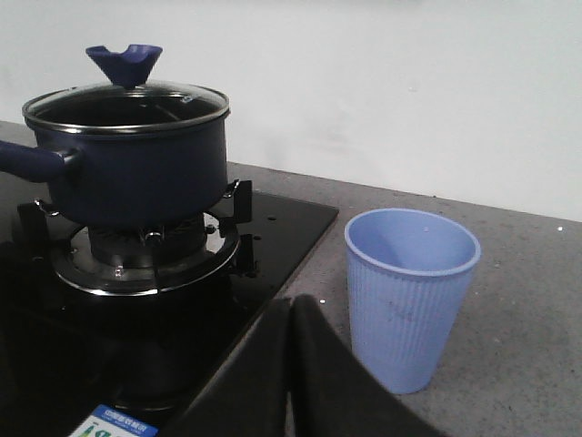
In this photo, does the spot at pixel (86, 75) lie less than 50 cm from the point the shot was taken from? Answer yes or no.
no
In this photo, does the spot at pixel (142, 330) lie less than 22 cm from the point the shot was taken from? Answer yes or no.
no
In this photo, does the spot at pixel (528, 237) lie less than 35 cm from the point the shot was taken from? Answer yes or no.
no
In this photo, does the spot at pixel (547, 106) lie less than 110 cm from the point the shot was taken from? Answer yes or no.
yes
In this photo, does the spot at pixel (131, 418) lie less than 20 cm from the point the shot was taken from? Answer yes or no.
no
